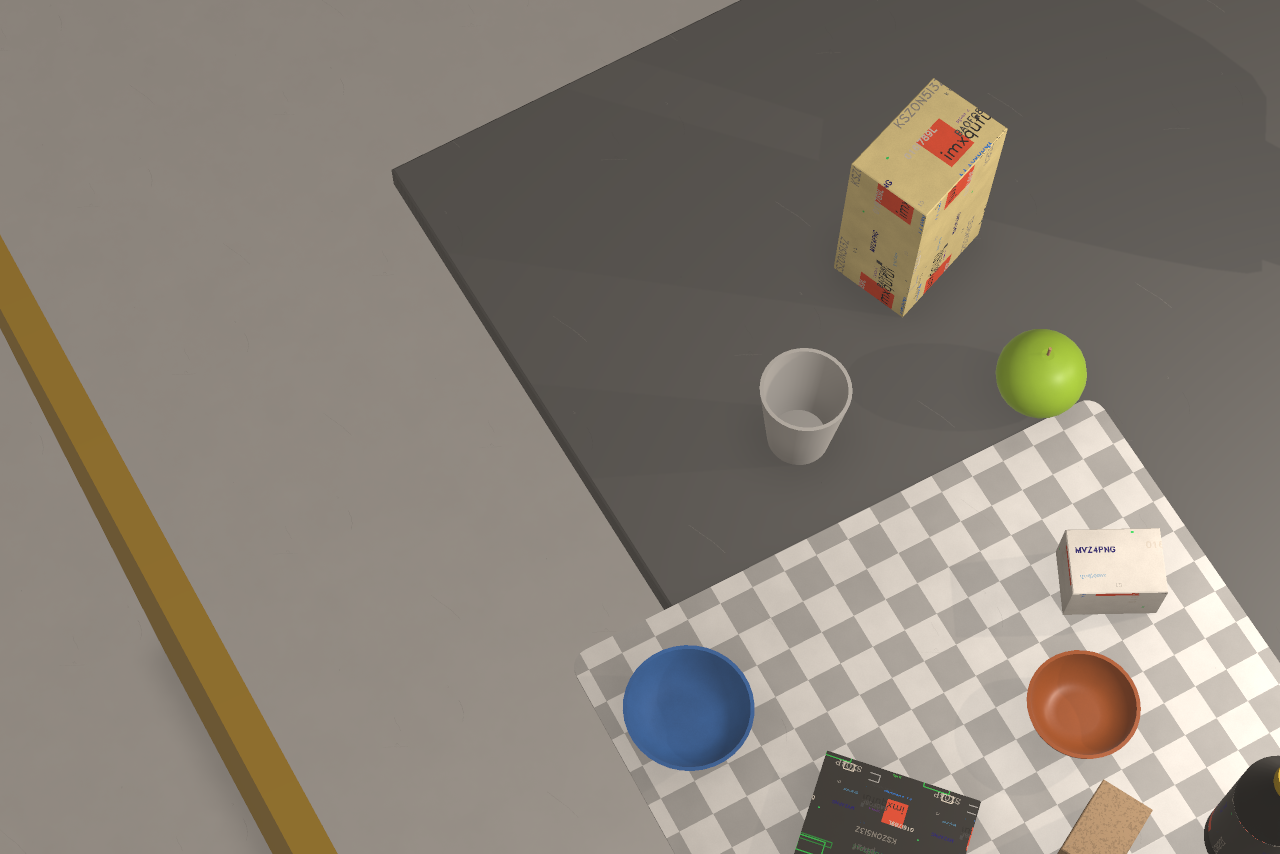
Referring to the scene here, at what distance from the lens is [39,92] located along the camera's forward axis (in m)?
2.859

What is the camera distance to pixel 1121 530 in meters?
1.784

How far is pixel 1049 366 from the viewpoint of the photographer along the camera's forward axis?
1822 millimetres

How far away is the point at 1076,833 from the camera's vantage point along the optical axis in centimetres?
165.6

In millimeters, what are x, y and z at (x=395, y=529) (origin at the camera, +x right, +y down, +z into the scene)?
(-275, 115, 2612)

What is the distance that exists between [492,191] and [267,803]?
85.3cm

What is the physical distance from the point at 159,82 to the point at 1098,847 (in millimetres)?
1687

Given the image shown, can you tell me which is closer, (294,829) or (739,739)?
(294,829)

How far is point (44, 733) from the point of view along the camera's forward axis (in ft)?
8.220

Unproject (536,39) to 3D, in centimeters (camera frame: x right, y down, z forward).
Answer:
(-12.9, -48.3, 290.0)

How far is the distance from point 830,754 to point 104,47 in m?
1.581

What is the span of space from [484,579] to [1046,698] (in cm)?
95.3

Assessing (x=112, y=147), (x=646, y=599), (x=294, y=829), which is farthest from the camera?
(x=112, y=147)

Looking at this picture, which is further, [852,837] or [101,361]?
[101,361]

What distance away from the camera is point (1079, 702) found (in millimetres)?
1767

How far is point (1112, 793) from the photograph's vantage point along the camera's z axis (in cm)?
166.9

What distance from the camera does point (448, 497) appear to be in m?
2.630

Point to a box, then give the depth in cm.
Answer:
(918,196), 177.6 cm
